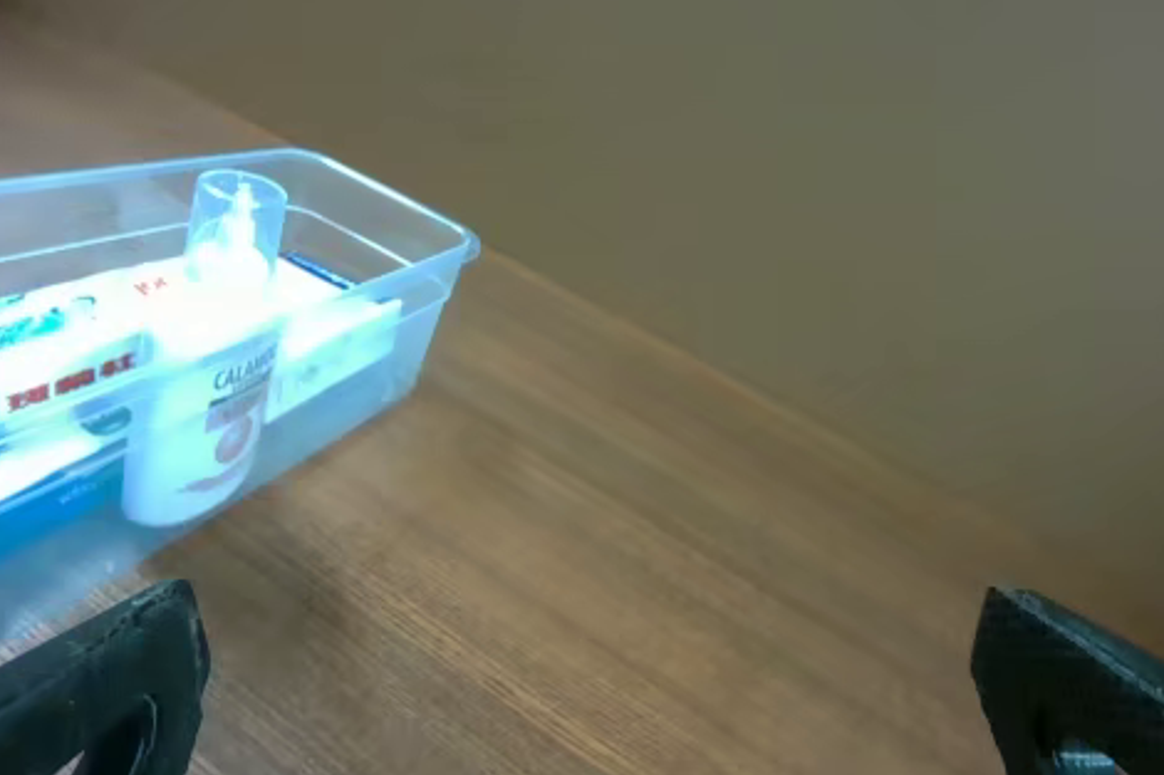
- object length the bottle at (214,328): 14.1 cm
